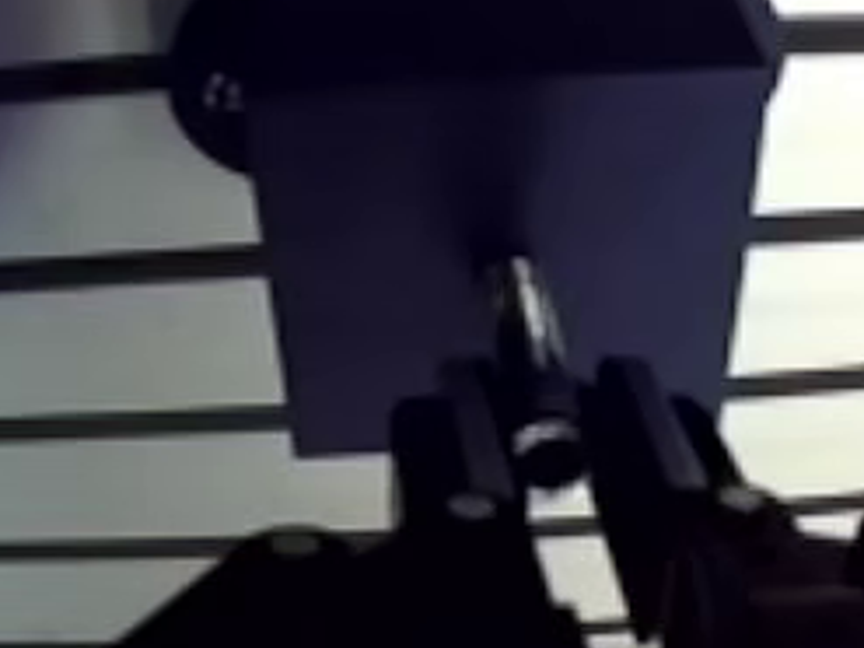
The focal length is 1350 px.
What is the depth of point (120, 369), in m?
0.317
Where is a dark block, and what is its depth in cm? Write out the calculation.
Position in the image: (484, 99)
Edge pixels: (249, 181), (767, 102)
Size in pixels = √((767 − 249)² + (181 − 102)²) = 524 px
True size ≈ 7.5 cm
Depth = focal length × true size / size in pixels = 1350 × 7.5 / 524 = 19.3 cm
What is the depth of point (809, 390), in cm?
32.1
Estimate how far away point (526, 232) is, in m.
0.198
